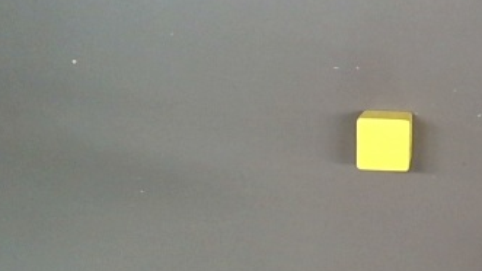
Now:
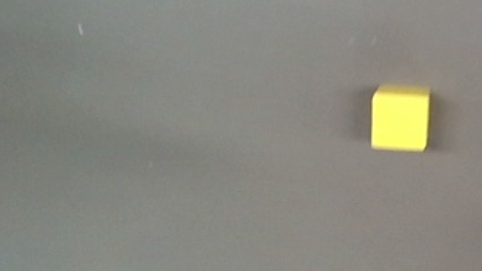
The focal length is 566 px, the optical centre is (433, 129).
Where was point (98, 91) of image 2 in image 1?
[91, 120]
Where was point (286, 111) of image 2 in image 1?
[274, 137]
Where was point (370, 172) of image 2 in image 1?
[357, 194]
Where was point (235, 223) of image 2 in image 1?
[225, 247]
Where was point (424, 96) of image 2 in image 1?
[407, 120]
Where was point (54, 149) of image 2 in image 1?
[47, 178]
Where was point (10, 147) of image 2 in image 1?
[4, 178]
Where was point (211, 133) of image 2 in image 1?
[202, 159]
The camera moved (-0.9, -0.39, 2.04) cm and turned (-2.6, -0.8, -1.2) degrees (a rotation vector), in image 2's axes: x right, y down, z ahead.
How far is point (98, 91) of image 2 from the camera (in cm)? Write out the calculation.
Match in image 1: (91, 120)
Lens distortion: small
With the camera's turn undone = (91, 120) rotated by (2.6, 0.8, 1.2) degrees = (102, 87)
Shift in x = 102 − 98 = 4 px, too small to triangulate
Estimated depth ≈ 55.3 cm
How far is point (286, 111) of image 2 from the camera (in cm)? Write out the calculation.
Match in image 1: (274, 137)
Lens distortion: small
With the camera's turn undone = (274, 137) rotated by (2.6, 0.8, 1.2) degrees = (283, 108)
Shift in x = 283 − 286 = -3 px, too small to triangulate
Estimated depth ≈ 55.3 cm
